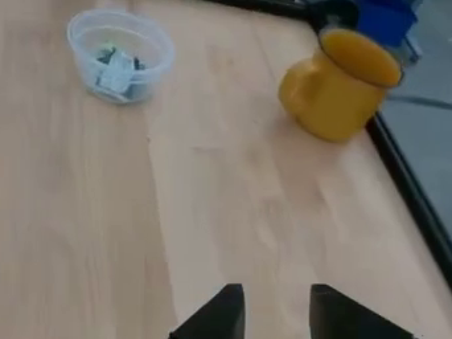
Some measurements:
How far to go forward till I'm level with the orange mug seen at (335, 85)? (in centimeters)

40.0

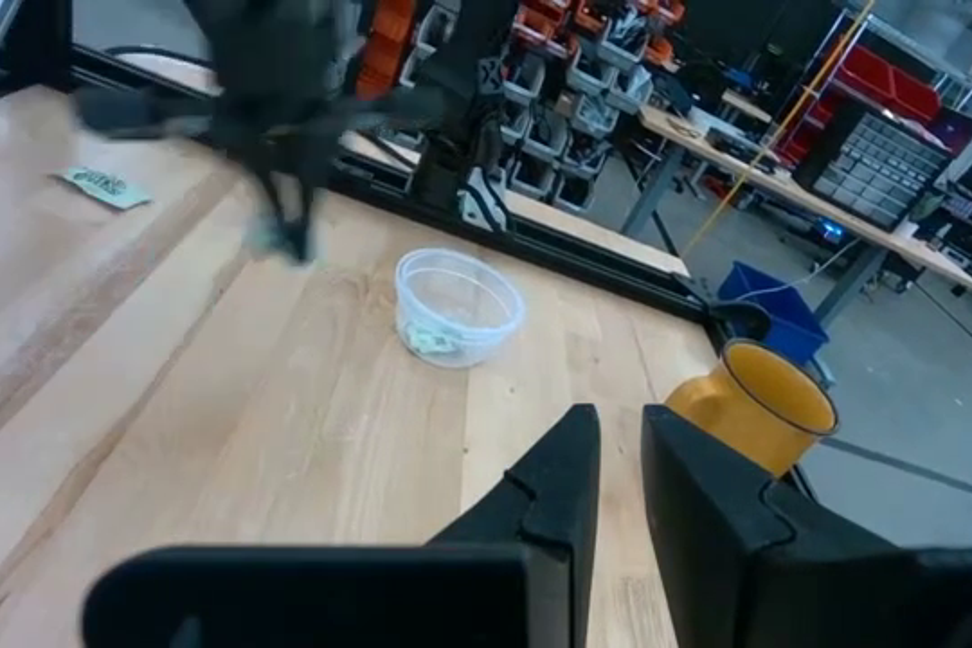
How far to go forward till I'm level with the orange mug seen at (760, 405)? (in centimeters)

29.6

